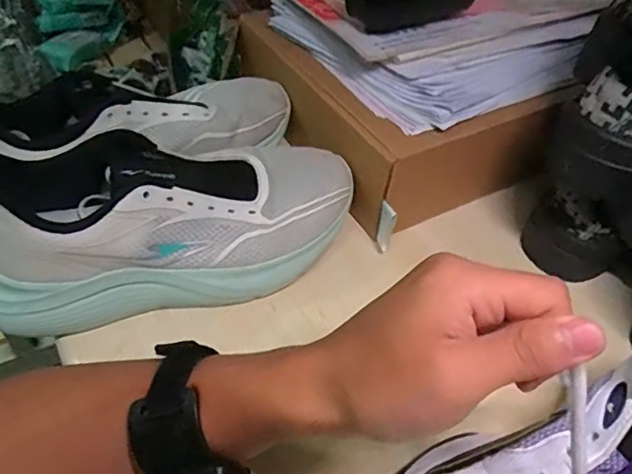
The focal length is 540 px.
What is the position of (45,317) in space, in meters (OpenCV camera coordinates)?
(-0.180, 0.053, 0.349)

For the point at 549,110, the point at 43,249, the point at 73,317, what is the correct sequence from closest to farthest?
the point at 43,249
the point at 73,317
the point at 549,110

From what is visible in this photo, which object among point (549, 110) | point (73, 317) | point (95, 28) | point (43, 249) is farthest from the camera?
point (95, 28)

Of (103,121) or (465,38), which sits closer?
(103,121)

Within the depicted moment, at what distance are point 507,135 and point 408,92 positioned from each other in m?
0.092

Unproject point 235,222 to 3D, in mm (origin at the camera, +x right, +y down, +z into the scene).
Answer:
(-59, -11, 388)

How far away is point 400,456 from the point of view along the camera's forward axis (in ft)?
1.063

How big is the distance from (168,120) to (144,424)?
0.823 ft

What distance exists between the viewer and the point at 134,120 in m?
0.405

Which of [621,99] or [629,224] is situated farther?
[629,224]

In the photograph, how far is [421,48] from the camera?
0.444 metres

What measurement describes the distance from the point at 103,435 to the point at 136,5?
1.347 meters

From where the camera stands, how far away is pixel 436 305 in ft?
0.689

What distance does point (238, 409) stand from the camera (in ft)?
0.793

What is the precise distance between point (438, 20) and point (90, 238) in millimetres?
338

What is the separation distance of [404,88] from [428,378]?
0.936 feet

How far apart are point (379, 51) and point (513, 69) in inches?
4.64

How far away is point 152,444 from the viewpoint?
0.255m

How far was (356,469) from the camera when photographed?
1.042 ft

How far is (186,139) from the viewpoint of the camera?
429 millimetres

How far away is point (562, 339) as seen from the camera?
203mm

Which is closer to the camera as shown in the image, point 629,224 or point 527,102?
point 629,224

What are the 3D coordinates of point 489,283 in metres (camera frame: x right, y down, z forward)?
(0.068, 0.018, 0.215)
